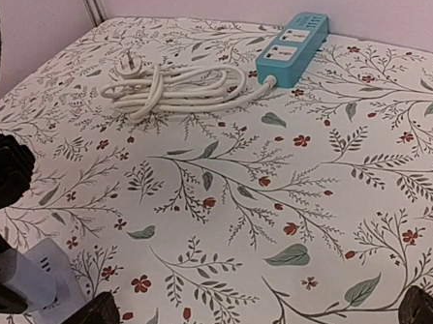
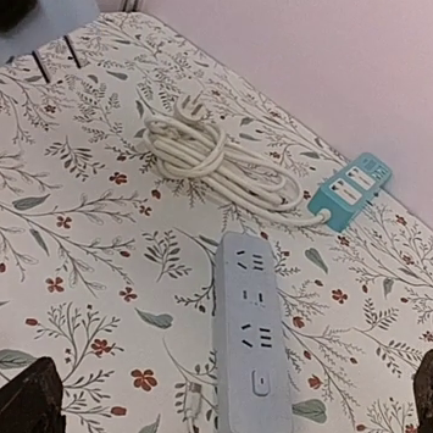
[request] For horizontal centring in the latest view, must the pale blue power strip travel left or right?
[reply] Left
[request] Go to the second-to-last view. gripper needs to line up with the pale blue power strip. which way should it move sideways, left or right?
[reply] Right
